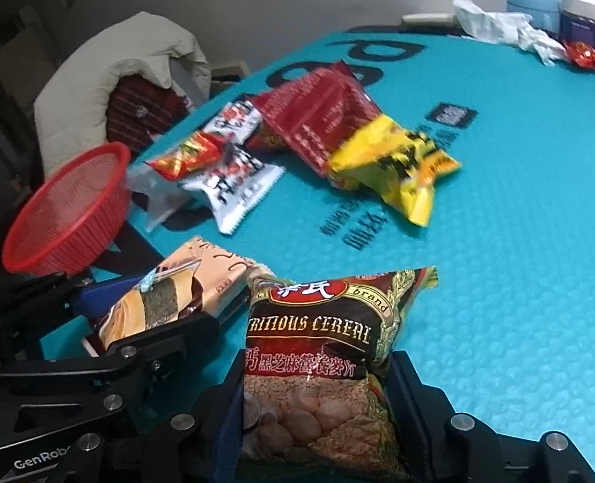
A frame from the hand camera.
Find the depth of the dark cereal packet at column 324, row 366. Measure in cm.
9.4
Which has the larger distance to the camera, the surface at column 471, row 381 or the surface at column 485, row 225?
surface at column 485, row 225
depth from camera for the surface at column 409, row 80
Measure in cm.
31.6
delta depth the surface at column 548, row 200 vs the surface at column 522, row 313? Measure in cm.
3.4
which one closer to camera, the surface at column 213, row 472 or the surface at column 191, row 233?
surface at column 213, row 472
